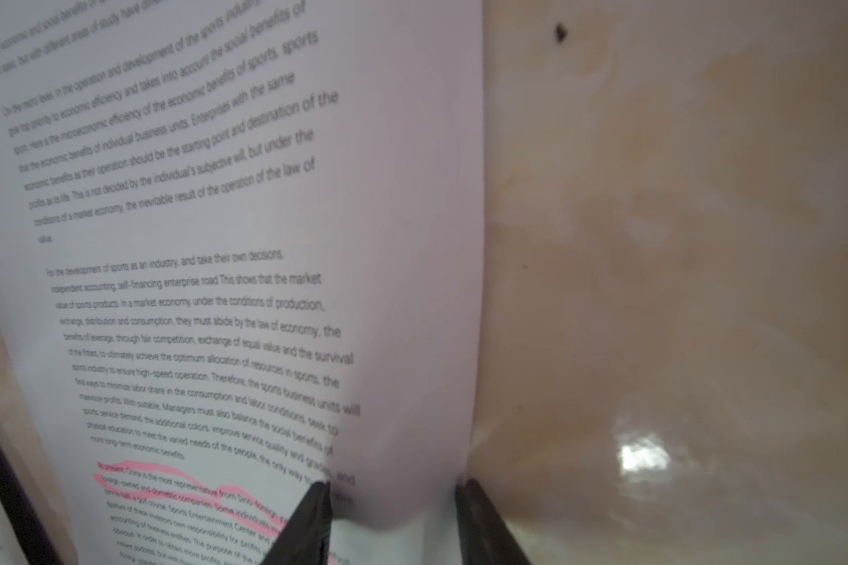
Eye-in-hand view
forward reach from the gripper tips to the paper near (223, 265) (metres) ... 0.039
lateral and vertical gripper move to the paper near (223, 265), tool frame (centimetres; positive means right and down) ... (-5.1, -5.0)
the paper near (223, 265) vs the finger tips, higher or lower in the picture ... higher
